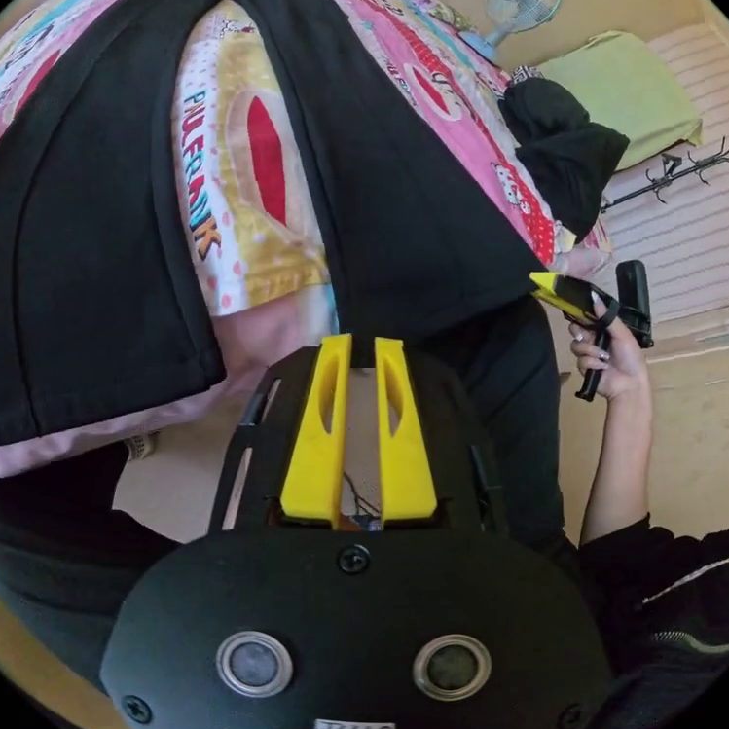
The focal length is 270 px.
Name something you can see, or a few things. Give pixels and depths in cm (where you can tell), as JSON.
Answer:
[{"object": "fan", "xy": [517, 1]}, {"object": "bed", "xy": [236, 191], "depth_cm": 18.2}, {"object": "black pants", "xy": [69, 238]}]

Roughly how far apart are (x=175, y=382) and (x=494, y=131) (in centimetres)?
85.9

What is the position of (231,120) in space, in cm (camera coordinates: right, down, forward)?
(-13.6, -24.2, 18.8)

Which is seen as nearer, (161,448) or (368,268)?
(368,268)

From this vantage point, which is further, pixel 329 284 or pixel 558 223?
pixel 558 223

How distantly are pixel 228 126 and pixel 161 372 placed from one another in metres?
0.24

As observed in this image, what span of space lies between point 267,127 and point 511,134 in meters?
0.81

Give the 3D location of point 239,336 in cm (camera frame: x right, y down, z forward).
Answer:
(-10.3, -2.2, 21.4)

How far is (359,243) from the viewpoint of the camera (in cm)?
24.6

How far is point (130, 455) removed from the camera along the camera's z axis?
1.991 feet

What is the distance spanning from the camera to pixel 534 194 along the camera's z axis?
0.50m

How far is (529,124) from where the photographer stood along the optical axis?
0.54 meters

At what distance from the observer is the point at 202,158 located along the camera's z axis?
0.17m

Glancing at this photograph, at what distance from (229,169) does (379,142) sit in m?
0.18

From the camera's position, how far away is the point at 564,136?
46.4 cm

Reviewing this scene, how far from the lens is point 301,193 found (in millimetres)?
226

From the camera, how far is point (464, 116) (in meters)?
0.45

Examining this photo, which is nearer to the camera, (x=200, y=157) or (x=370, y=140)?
(x=200, y=157)
